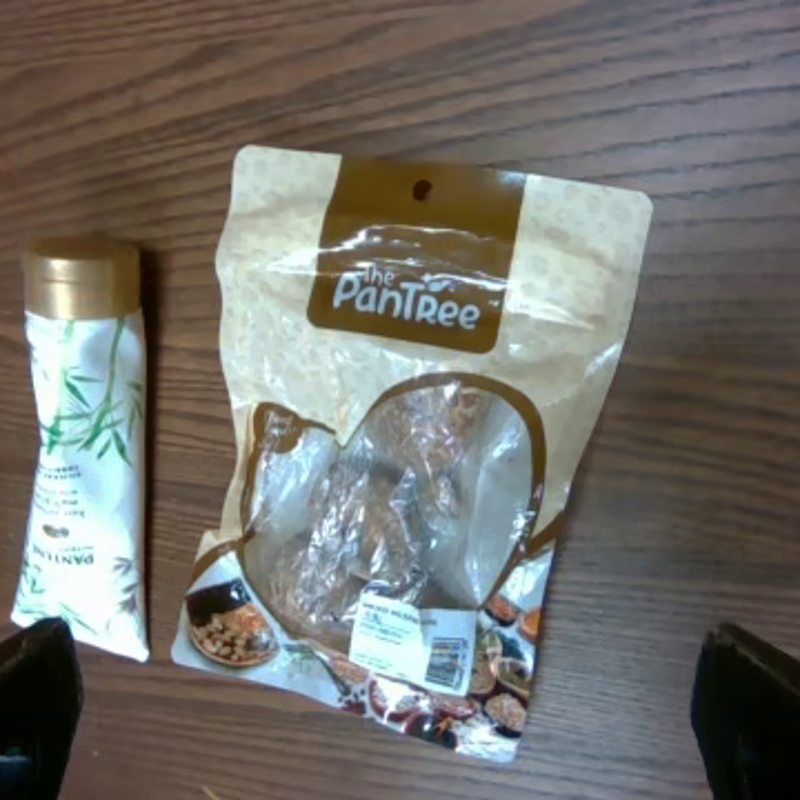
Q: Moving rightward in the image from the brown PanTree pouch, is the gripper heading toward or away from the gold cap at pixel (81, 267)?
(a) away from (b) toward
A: a
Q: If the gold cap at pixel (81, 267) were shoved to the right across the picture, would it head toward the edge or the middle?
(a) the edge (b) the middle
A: b
